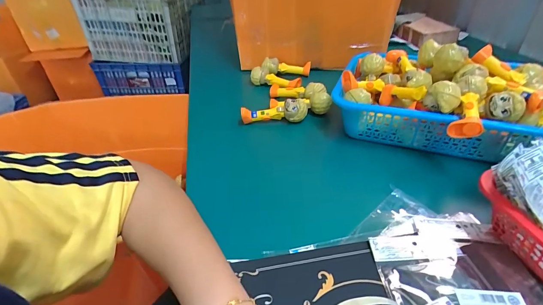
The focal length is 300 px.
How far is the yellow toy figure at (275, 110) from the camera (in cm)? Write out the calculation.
Edges: (240, 109), (309, 107)
True span ≈ 13.6 cm
Span in pixels = √((309 - 240)² + (109 - 107)²) = 69 px
Depth = focal length · true span / span in pixels = 300 · 13.6 / 69 = 59.1 cm
